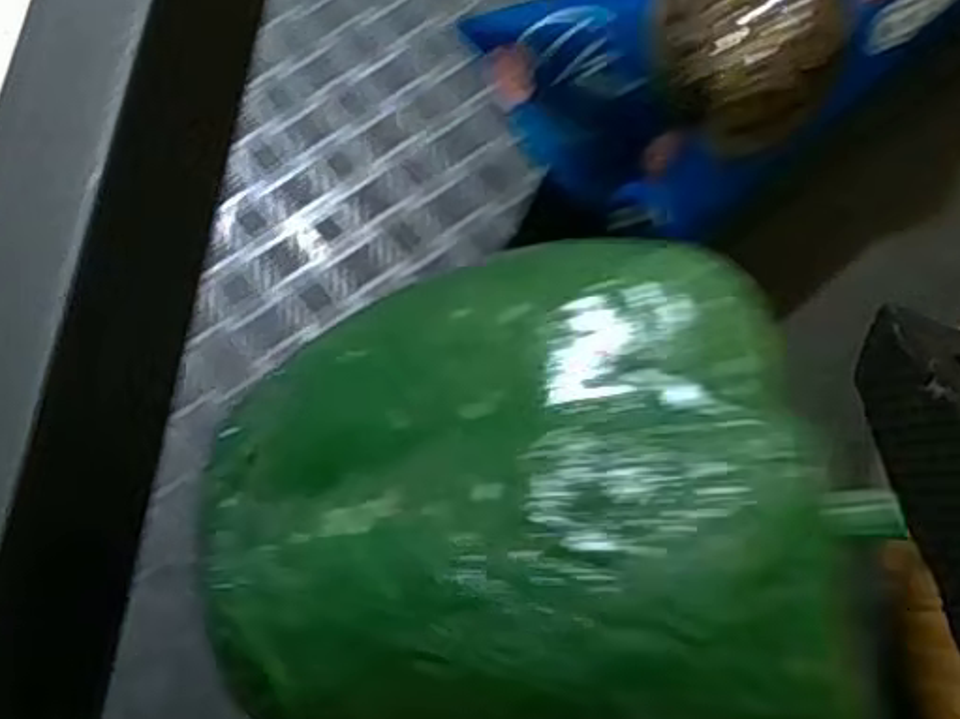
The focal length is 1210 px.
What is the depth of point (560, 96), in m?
0.20
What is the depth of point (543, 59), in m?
0.20
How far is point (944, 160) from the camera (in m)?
0.22
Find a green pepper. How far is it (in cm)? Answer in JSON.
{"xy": [526, 622], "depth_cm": 13.1}
